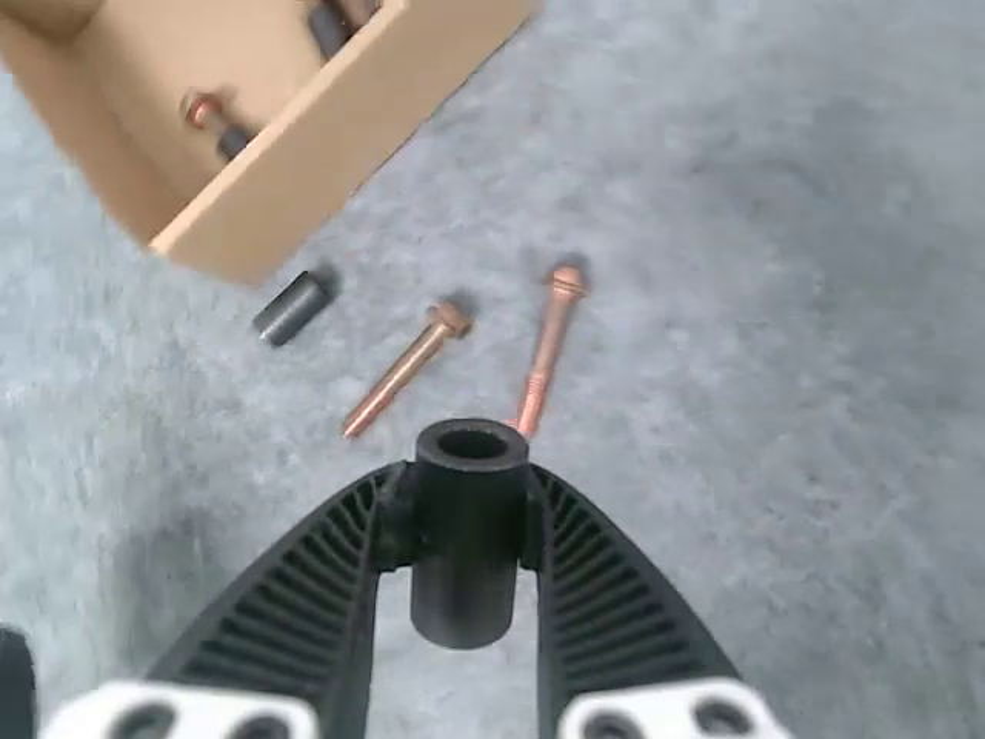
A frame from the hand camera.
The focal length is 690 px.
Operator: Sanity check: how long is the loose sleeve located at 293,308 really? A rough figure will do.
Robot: It's about 39 mm long.
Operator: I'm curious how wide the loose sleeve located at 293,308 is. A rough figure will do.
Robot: Best guess: 17 mm.
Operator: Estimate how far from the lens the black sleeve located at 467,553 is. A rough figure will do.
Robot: It's roughly 119 mm from the lens.
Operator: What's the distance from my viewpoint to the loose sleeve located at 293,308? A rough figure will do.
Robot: I'd estimate 311 mm.
